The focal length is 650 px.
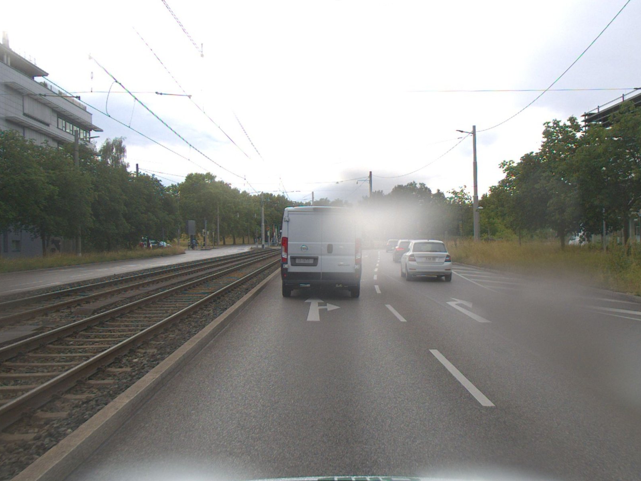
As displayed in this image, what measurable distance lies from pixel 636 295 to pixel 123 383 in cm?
1432

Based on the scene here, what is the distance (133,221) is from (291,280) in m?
59.0

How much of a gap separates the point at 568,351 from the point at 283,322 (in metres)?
4.91

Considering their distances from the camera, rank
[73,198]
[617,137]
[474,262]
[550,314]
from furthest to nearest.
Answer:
[73,198], [474,262], [617,137], [550,314]

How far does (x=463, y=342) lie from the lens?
9576 millimetres

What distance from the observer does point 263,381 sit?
6885 millimetres

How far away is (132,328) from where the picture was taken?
11528mm

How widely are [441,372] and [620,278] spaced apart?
13508 millimetres

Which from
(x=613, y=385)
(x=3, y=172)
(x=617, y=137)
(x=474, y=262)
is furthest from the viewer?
(x=3, y=172)

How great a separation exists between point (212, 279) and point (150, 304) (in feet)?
29.8

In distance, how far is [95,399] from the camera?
6194 mm

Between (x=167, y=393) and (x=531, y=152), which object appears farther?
(x=531, y=152)

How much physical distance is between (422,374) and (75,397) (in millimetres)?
3670

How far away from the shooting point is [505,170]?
4647 cm

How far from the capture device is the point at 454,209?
66.8 meters

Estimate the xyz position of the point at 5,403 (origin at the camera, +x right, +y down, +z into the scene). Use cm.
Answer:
(-302, 149, 627)

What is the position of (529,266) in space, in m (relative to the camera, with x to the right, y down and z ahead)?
(8.54, 1.01, 26.20)

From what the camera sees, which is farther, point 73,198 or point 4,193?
point 73,198

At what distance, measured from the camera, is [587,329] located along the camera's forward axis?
36.3 ft

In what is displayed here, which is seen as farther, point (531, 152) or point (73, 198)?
point (73, 198)

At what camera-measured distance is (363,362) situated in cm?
804

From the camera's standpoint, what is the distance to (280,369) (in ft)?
24.4

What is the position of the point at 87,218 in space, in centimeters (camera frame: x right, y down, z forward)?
(-1946, -177, 5457)
